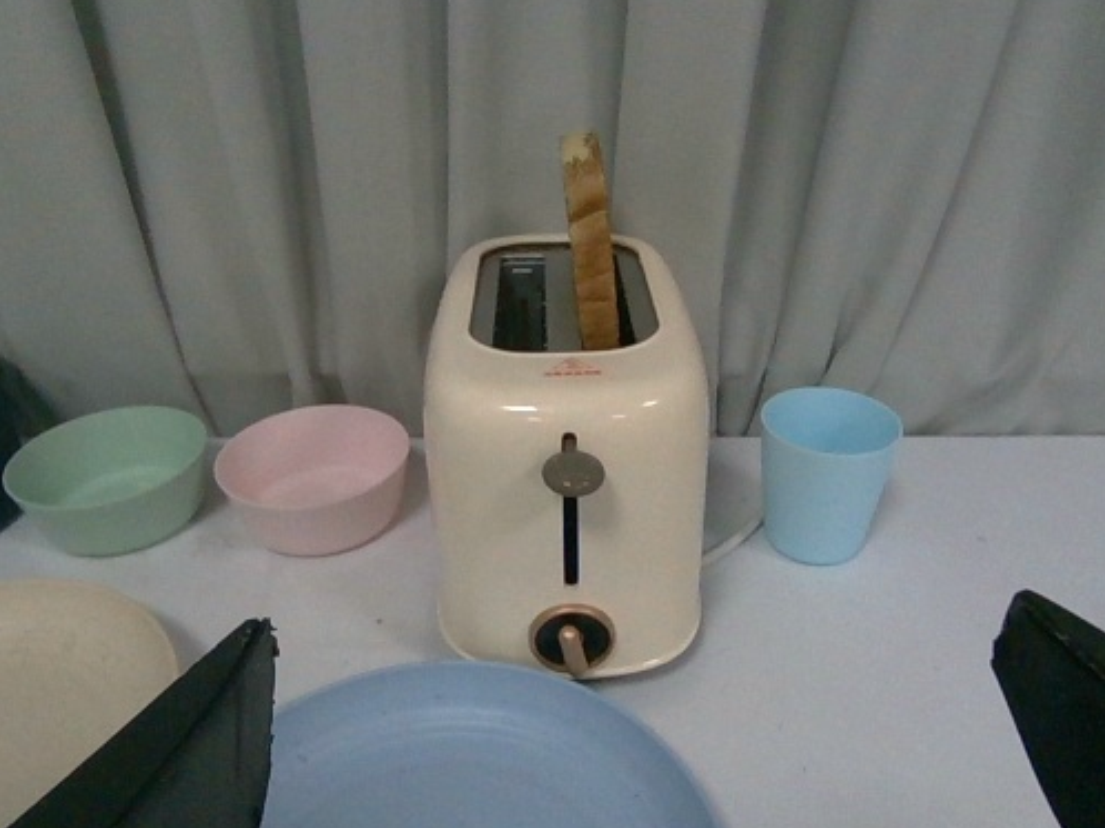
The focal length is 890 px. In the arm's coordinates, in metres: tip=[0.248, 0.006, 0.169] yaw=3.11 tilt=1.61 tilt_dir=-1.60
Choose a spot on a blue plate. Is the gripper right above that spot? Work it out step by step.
Blue plate: at (473, 818)
Where the gripper would land: below the picture
Offset right in the picture: about -0.039 m
Offset up in the picture: about 0.170 m
Picture right, in the arm's axes = (cos(yaw), sin(yaw)) = (cos(3.11), sin(3.11)) = (-1.000, 0.032)
Picture up, in the arm's axes = (-sin(yaw), cos(yaw)) = (-0.032, -1.000)
Move = offset right * picture right + offset up * picture up = -0.039 * (-1.000, 0.032) + 0.170 * (-0.032, -1.000) = (0.034, -0.171) m
Target = tip + move = (0.248, 0.006) + (0.034, -0.171) = (0.282, -0.165) m
Distance to move = sqrt(0.034^2 + (-0.171)^2) = 0.174 m
Lined up (within 0.02 m)? 0.174 >= 0.02, so no
